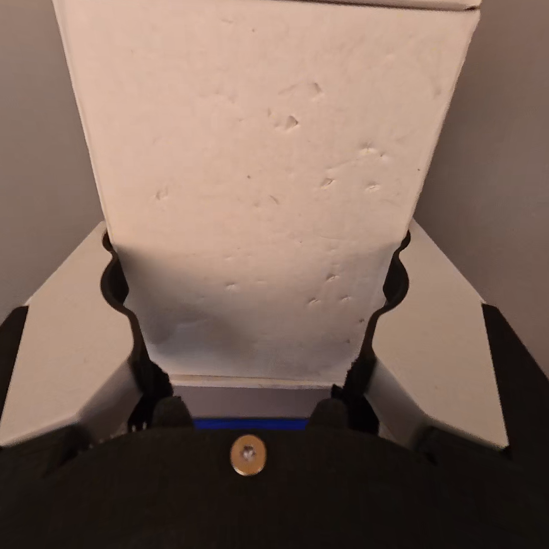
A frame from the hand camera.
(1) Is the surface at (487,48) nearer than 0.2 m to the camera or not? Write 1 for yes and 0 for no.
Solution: 1
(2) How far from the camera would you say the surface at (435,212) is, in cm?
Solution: 16.5
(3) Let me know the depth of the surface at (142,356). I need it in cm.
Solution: 7.5
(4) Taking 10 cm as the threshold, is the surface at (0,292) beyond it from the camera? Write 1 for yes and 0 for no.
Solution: 1
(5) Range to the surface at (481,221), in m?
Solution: 0.170
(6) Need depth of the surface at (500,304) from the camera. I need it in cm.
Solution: 20.8
